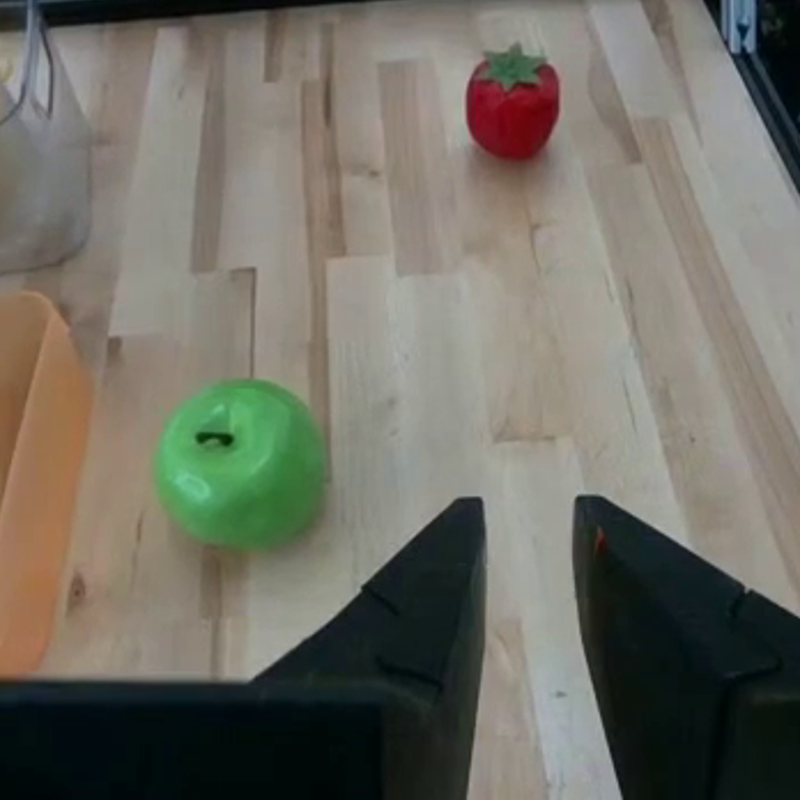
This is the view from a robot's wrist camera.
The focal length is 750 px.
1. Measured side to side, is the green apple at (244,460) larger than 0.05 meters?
yep
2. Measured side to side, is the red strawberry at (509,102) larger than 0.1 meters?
nope
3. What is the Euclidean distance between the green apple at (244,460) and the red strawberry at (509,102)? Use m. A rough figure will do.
About 0.29 meters, straight-line.
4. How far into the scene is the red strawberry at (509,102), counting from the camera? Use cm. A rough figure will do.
The depth is 47 centimeters.
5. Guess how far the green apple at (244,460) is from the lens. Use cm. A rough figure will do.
It's roughly 33 centimeters from the lens.
